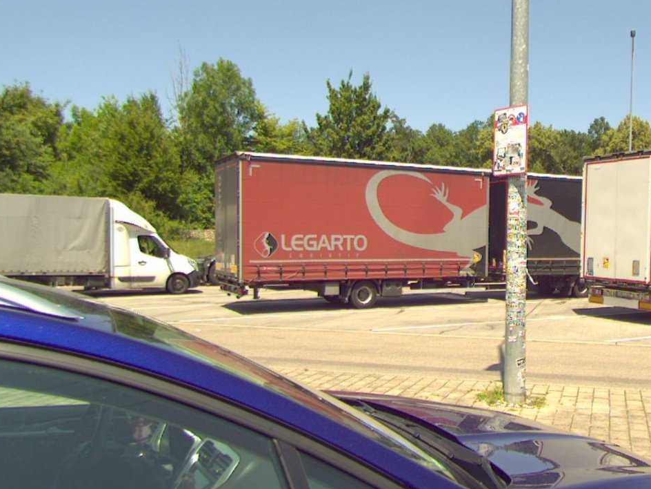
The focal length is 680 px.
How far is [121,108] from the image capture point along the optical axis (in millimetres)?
47750

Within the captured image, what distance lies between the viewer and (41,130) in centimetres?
4764

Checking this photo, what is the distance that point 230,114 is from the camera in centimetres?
4254

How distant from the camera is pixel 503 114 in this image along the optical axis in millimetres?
6367

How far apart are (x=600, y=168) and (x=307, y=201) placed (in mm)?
7695

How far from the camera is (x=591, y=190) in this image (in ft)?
54.8

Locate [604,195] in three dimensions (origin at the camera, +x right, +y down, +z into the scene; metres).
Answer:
(6.99, -1.20, 16.28)

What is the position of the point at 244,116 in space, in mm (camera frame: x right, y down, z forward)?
(-4769, -7486, 43002)

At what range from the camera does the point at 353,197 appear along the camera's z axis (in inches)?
748

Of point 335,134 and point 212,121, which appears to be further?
point 335,134

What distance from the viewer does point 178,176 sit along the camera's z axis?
40.6 metres

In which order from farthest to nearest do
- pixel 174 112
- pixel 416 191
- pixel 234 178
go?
pixel 174 112
pixel 416 191
pixel 234 178

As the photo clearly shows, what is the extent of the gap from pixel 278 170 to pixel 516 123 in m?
12.3

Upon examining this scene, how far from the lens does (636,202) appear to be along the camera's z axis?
15277mm

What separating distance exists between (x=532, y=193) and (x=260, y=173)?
9.00 m

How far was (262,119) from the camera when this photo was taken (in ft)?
142

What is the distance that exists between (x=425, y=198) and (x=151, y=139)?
77.4 feet

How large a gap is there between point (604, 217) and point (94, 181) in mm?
30980

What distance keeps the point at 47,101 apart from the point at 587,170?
39.8 metres

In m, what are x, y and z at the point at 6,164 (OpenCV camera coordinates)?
(-17.29, -4.20, 40.72)

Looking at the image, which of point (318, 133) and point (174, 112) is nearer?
point (318, 133)

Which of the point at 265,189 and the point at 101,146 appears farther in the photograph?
the point at 101,146

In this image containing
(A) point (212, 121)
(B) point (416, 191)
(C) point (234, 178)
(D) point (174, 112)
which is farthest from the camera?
(D) point (174, 112)
